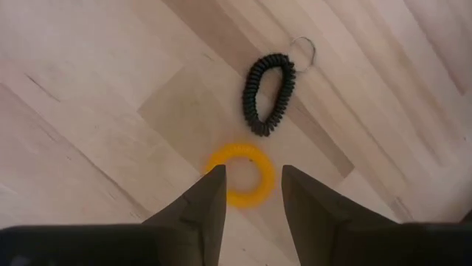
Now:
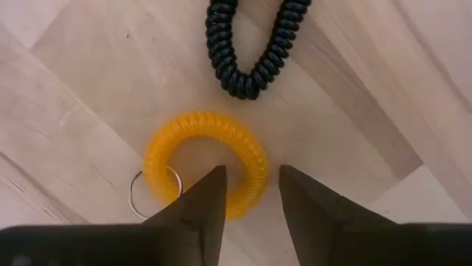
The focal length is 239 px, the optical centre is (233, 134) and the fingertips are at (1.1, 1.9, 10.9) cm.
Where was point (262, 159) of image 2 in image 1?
[271, 169]
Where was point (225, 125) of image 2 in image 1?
[250, 150]
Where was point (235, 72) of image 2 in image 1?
[258, 122]
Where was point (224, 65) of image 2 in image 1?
[254, 118]
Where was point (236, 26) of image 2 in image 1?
[258, 99]
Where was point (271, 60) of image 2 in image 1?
[275, 115]
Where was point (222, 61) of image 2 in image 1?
[253, 116]
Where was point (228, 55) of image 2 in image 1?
[255, 113]
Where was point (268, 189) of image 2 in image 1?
[274, 185]
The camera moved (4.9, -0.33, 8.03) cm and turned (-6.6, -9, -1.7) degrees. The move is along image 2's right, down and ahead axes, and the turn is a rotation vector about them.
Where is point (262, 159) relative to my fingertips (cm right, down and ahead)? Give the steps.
In image 1: (271, 169)
Lens distortion: small
Without the rotation = (271, 169) rotated by (6.6, 9, 1.7) degrees = (310, 144)
Parallax in x = 310 − 262 = 48 px
Pixels from centre = 310 − 233 = 77 px
Depth = (focal length × move right − pixels from centre × move ahead) / parallax = (239 × 4.9 − 77 × 8.03) / 48 = (1171.1 − 618.31) / 48 = 552.79 / 48 = 11.5 cm
Right of the camera = (x − centre x) × depth / focal length = (262 − 233) × 11.5 / 239 = 1.4 cm
Down from the camera = (y − centre y) × depth / focal length = (159 − 134) × 11.5 / 239 = 1.2 cm
Offset = (right, down, depth) − fingertips = (1.4, 1.2, 11.5) − (1.1, 1.9, 10.9) = (0.3, -0.7, 0.6) cm
Between the fingers? maybe
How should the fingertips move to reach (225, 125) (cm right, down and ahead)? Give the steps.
In image 1: (250, 150)
Lens distortion: small
Without the rotation = (250, 150) rotated by (6.6, 9, 1.7) degrees = (288, 124)
Parallax in x = 288 − 225 = 63 px
Pixels from centre = 288 − 233 = 55 px
Depth = (focal length × move right − pixels from centre × move ahead) / parallax = (239 × 4.9 − 55 × 8.03) / 63 = (1171.1 − 441.65) / 63 = 729.45 / 63 = 11.6 cm
Right of the camera = (x − centre x) × depth / focal length = (225 − 233) × 11.6 / 239 = -0.4 cm
Down from the camera = (y − centre y) × depth / focal length = (125 − 134) × 11.6 / 239 = -0.4 cm
Offset = (right, down, depth) − fingertips = (-0.4, -0.4, 11.6) − (1.1, 1.9, 10.9) = (-1.5, -2.3, 0.7) cm
Between the fingers? no
